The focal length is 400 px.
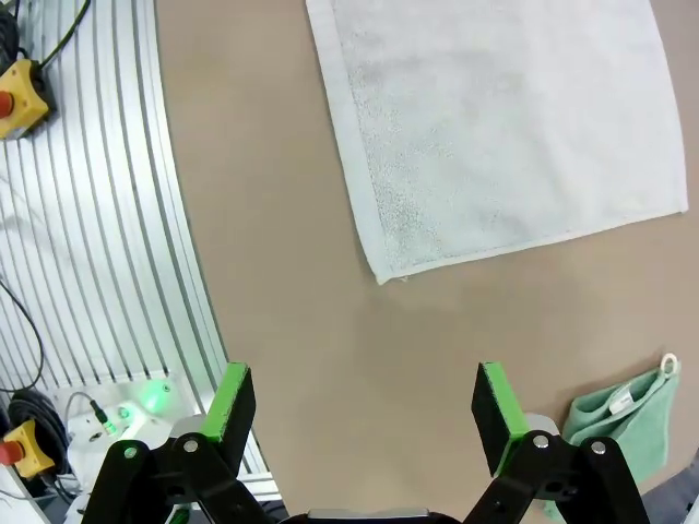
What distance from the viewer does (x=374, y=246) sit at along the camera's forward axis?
29.4 cm

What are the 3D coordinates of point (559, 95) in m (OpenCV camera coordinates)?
(0.170, -0.141, 0.271)

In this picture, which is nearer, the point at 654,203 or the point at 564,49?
the point at 564,49

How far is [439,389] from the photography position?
1.073 ft

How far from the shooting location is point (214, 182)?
10.90 inches

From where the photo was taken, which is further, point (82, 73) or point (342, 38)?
point (82, 73)

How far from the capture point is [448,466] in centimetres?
35.1

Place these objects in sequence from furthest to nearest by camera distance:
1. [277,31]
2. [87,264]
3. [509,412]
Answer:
[87,264]
[277,31]
[509,412]

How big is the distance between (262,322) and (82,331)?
0.322 meters

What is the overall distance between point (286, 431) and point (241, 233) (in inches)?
7.04

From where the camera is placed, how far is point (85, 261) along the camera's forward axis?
41.8cm

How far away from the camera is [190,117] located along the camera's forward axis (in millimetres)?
264

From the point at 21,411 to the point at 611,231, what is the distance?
82.4 centimetres

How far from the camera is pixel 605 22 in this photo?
10.00 inches

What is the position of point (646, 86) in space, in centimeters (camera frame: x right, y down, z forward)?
(27.6, -17.0, 26.9)

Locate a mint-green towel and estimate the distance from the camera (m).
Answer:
[623, 419], 0.322 m

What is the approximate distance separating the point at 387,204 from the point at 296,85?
0.360 feet

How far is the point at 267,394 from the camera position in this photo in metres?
0.320
